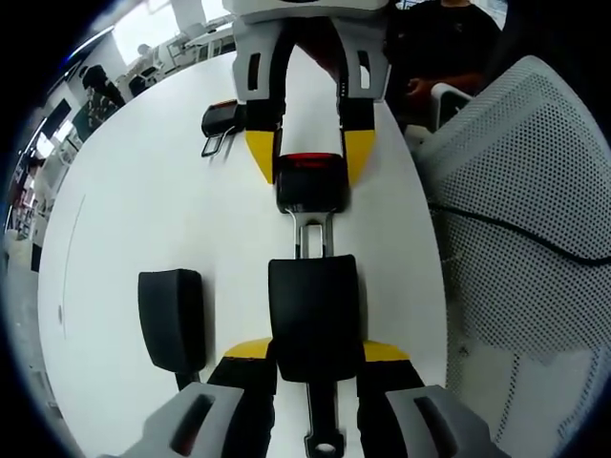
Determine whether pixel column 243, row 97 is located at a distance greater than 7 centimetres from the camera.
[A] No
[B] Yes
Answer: B
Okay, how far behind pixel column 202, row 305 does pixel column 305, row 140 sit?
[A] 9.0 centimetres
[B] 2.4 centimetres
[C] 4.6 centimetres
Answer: C
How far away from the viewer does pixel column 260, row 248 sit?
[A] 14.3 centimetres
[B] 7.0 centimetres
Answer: A
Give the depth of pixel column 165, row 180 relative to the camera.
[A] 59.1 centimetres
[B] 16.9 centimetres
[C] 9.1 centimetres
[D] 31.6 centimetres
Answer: B
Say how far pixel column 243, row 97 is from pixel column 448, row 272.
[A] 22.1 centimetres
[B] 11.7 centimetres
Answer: A
